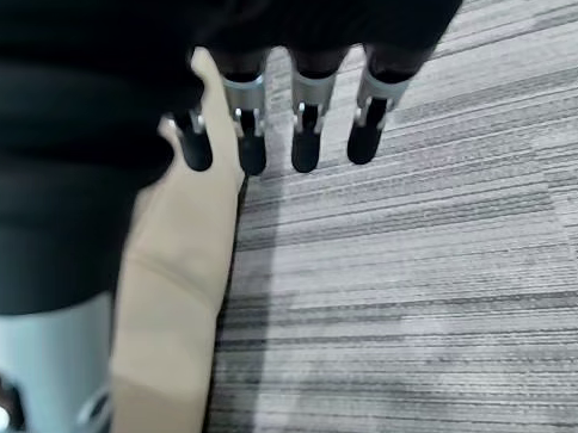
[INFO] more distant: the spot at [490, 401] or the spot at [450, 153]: the spot at [450, 153]
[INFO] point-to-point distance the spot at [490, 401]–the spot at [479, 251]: 0.171 metres
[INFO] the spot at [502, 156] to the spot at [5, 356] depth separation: 0.460 metres
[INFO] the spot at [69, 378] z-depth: 0.066 metres
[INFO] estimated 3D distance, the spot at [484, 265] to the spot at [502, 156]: 0.159 metres
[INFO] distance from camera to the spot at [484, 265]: 0.461 metres
